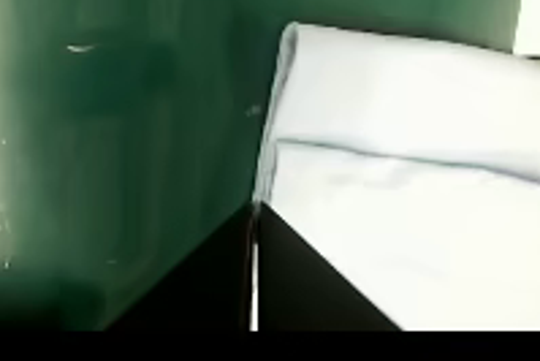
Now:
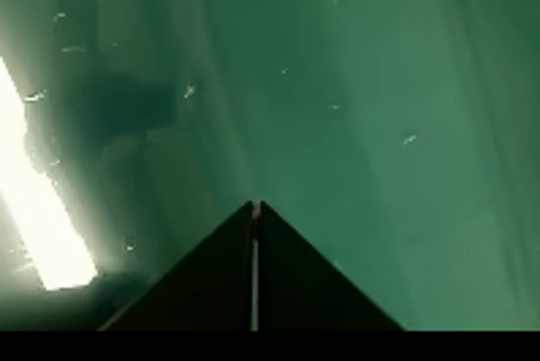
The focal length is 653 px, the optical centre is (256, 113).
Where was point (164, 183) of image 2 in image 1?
[176, 202]
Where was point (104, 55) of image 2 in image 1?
[174, 30]
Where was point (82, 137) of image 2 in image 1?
[107, 116]
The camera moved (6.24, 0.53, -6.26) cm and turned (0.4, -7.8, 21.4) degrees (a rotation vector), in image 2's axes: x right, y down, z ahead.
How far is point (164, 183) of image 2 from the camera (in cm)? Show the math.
In image 1: (176, 202)
Lens distortion: small
Corrected for the turn = (176, 202) rotated by (-0.4, 7.8, -21.4) degrees = (302, 213)
Parallax in x = 302 - 164 = 138 px
Pixels from centre = 302 - 256 = 46 px
Depth = (focal length × move right - pixels from centre × move ahead) / parallax = (653 × 6.24 - 46 × (-6.26)) / 138 = (4074.72 - (-287.96)) / 138 = 4362.68 / 138 = 31.6 cm
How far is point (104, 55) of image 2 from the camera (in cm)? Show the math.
In image 1: (174, 30)
Lens distortion: small
Corrected for the turn = (174, 30) rotated by (-0.4, 7.8, -21.4) degrees = (238, 54)
Parallax in x = 238 - 104 = 134 px
Pixels from centre = 238 - 256 = -18 px
Depth = (focal length × move right - pixels from centre × move ahead) / parallax = (653 × 6.24 - (-18) × (-6.26)) / 134 = (4074.72 - 112.68) / 134 = 3962.04 / 134 = 29.6 cm
